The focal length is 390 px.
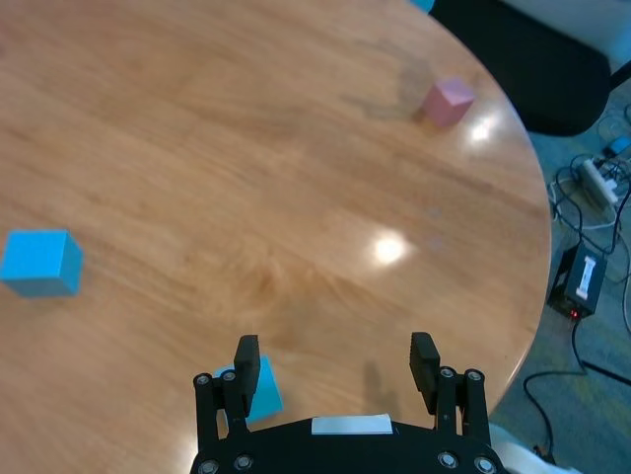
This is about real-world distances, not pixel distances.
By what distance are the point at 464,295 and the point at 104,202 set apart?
27.0cm

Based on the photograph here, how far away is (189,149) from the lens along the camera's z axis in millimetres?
305

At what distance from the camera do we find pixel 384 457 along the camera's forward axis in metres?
0.097

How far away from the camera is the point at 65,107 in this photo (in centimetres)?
30.2

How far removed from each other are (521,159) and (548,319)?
0.997m

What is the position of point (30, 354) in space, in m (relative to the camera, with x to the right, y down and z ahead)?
(-0.160, 0.064, 0.218)

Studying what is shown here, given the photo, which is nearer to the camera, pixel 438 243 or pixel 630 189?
pixel 438 243

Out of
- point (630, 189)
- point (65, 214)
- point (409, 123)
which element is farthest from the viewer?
point (630, 189)

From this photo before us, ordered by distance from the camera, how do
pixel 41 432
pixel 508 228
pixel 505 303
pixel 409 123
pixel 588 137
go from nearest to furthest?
pixel 41 432, pixel 505 303, pixel 508 228, pixel 409 123, pixel 588 137

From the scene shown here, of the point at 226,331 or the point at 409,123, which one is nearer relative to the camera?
the point at 226,331

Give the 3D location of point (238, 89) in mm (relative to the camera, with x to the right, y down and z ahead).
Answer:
(-65, -135, 345)

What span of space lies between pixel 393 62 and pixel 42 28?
329mm

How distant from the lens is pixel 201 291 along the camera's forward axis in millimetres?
254

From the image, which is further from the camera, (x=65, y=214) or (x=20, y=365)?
(x=65, y=214)

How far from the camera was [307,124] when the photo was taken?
0.340 m

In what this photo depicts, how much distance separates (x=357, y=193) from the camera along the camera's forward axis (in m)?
0.316

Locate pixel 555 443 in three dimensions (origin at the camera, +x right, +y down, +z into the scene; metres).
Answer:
(0.629, 0.521, 0.984)

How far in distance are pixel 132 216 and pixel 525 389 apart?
112.4 cm

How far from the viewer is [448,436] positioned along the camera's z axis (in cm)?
10.2

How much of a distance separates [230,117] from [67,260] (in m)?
0.172

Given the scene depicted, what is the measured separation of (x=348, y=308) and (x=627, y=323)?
1366mm

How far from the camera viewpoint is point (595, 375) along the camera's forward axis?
109.7cm

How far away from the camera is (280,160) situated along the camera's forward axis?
0.316m
